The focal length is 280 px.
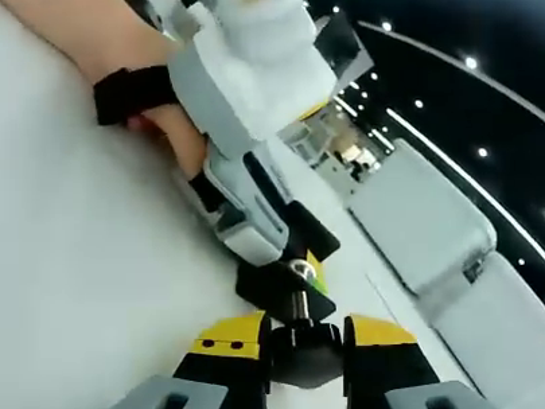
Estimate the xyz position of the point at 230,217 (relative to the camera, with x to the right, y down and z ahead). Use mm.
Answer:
(-23, 7, 157)

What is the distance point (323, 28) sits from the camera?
5.293 ft

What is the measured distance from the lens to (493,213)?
3.90 m

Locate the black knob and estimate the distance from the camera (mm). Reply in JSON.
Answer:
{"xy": [296, 335], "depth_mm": 103}

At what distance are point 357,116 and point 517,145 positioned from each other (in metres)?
2.91

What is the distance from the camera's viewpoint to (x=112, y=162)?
14.0cm

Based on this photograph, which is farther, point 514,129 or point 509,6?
point 514,129

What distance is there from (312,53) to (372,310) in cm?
31.5

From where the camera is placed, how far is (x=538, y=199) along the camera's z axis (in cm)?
282.5

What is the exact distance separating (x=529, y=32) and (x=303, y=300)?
3.02 m

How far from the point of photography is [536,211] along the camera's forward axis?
118.46 inches

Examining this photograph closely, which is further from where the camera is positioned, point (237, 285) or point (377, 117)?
point (377, 117)

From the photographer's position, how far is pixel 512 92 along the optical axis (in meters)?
2.02

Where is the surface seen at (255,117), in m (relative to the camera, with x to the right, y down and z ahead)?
(-0.008, -0.038, 0.122)

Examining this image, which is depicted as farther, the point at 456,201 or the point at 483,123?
the point at 483,123

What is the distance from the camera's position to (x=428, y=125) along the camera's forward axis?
440.6 cm

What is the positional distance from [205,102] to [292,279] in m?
0.10

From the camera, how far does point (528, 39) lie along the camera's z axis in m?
1.46
